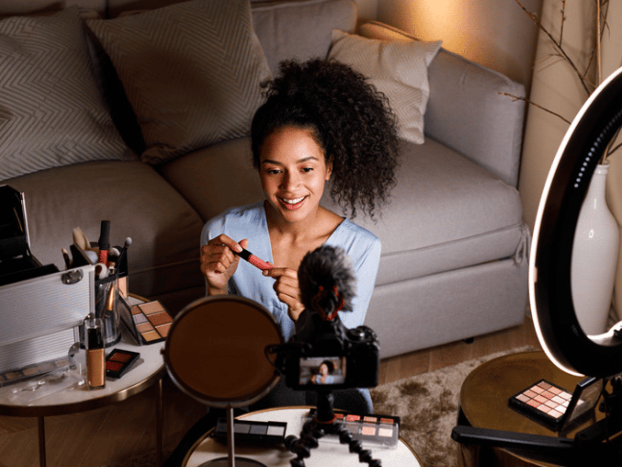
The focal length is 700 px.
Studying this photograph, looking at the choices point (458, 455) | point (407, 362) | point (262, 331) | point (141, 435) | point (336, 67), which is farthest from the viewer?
point (407, 362)

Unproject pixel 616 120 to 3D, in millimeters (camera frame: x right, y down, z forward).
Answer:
(304, -112, 700)

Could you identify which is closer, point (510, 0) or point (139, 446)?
point (139, 446)

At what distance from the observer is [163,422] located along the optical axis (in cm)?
180

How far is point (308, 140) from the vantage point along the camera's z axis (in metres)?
1.39

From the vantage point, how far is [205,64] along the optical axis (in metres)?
2.27

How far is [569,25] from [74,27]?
1553 mm

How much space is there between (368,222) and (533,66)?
852 mm

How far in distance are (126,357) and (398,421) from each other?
1.69ft

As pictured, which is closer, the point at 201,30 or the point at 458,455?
the point at 458,455

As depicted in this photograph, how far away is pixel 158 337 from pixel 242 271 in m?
0.23

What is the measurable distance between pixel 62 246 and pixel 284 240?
640mm

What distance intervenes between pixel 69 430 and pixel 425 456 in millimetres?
909

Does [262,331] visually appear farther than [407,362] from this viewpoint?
No

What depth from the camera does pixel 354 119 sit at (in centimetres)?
146

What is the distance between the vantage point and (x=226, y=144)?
7.59ft

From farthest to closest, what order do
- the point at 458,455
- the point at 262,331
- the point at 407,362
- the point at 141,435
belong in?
the point at 407,362 → the point at 141,435 → the point at 458,455 → the point at 262,331

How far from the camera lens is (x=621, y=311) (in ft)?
7.29

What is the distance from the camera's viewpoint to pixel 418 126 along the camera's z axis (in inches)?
93.2

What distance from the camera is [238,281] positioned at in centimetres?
151

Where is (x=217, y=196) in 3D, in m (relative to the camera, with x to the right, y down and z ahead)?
(-0.27, -0.11, 2.02)

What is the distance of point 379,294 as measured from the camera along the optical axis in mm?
1999

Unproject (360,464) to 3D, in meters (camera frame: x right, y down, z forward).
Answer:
(0.07, 0.35, 1.07)
